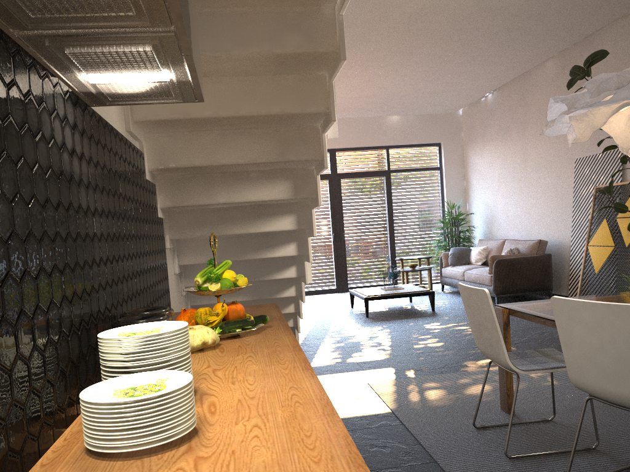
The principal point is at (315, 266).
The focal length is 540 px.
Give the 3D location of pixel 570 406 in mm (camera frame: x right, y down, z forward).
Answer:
(1683, 929, 3596)

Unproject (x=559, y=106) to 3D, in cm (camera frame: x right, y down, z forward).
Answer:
(128, -84, 284)

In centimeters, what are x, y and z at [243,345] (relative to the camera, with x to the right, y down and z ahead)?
(-26, 29, 201)

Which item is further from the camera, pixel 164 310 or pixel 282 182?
pixel 282 182

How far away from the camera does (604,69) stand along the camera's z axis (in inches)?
270

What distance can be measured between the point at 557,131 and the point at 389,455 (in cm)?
204

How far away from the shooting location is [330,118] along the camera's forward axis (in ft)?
7.98

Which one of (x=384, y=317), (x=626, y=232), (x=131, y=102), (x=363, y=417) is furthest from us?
(x=384, y=317)

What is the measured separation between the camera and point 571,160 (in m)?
7.67

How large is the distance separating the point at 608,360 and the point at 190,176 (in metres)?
2.19

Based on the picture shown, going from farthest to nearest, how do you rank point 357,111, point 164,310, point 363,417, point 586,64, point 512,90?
point 357,111 > point 512,90 > point 586,64 > point 363,417 > point 164,310

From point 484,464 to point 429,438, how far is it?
1.46 ft

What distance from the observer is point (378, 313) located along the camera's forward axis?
8117 mm

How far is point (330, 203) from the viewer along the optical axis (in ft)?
36.1

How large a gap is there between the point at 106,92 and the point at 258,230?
6.03 ft

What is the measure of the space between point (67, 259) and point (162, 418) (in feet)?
1.70

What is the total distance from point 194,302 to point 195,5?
2775mm

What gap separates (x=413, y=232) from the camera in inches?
446

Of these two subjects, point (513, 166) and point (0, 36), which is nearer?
point (0, 36)

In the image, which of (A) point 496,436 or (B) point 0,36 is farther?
(A) point 496,436

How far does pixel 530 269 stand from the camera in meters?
7.94

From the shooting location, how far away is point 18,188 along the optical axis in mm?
1053

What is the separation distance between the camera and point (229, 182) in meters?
2.97
